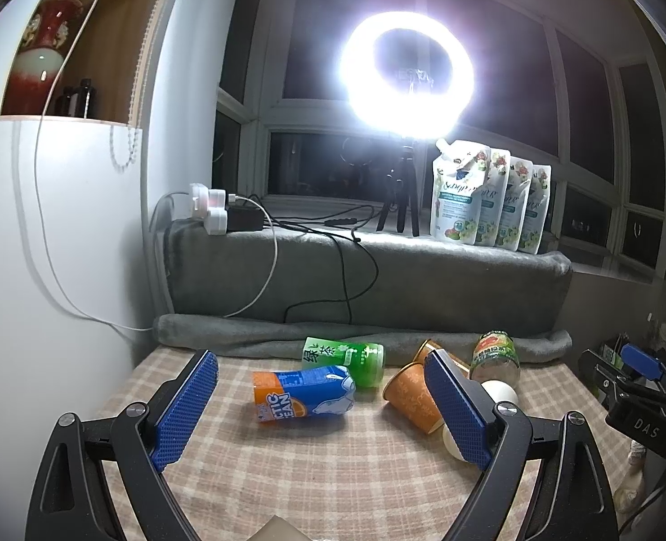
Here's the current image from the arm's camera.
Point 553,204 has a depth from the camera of 45 in.
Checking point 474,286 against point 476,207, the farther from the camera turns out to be point 476,207.
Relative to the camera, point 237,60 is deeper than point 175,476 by 26 in.
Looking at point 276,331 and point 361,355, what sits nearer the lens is point 361,355.
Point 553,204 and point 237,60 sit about 67 in from each other.
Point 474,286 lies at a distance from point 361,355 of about 9 in.
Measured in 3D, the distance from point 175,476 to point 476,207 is 26 in.
